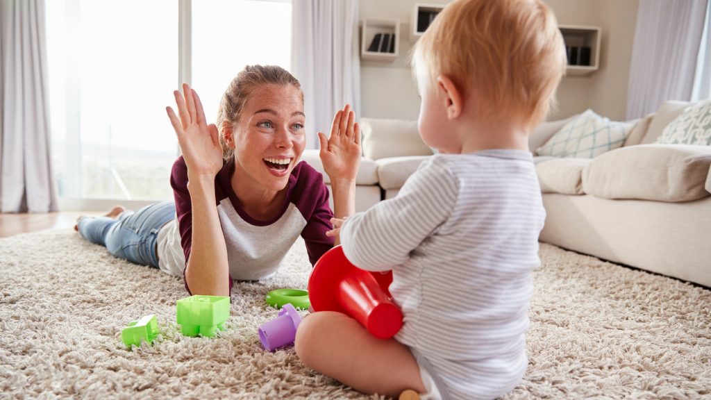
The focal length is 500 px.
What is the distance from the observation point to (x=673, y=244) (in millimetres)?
1802

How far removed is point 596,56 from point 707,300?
138 inches

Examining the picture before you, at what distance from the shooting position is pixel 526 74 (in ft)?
2.31

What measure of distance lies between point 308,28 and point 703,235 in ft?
11.8

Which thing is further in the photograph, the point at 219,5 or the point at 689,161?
the point at 219,5

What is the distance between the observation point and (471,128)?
0.74 m

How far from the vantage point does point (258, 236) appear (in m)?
1.43

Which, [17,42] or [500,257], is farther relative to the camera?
[17,42]

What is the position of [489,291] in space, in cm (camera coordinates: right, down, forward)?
(19, 13, 72)

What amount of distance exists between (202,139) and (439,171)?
0.75 meters

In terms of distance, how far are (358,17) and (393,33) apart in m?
0.35

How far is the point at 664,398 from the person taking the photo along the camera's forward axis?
0.84 m

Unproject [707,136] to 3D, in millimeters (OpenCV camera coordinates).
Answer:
(1587, -286, 2248)

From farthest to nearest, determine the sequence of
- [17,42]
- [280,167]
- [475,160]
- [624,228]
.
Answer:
[17,42], [624,228], [280,167], [475,160]

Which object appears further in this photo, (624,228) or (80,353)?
(624,228)

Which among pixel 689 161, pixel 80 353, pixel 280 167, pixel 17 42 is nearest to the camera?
pixel 80 353

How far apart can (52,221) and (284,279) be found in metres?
2.40

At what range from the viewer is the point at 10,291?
138 cm

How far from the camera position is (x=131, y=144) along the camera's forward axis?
14.6 feet

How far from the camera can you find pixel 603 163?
223 centimetres

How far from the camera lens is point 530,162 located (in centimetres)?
77

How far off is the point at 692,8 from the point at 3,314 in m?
4.32

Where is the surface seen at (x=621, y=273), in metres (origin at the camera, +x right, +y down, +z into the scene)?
(1.00, 0.28, 1.89)
